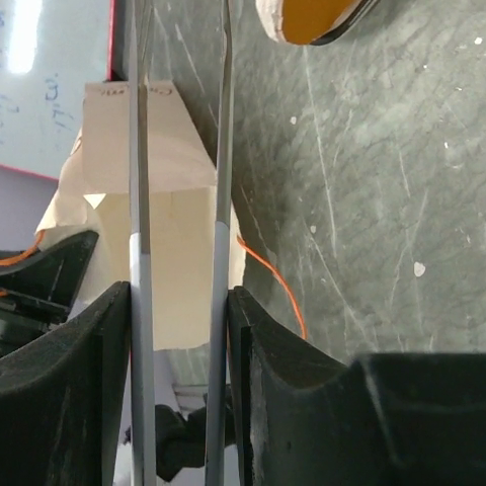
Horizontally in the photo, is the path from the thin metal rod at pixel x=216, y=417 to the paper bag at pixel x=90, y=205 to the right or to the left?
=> left
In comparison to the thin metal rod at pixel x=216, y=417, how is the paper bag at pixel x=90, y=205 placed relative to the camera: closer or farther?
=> farther
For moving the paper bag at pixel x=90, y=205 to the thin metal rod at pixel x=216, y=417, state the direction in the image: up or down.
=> down
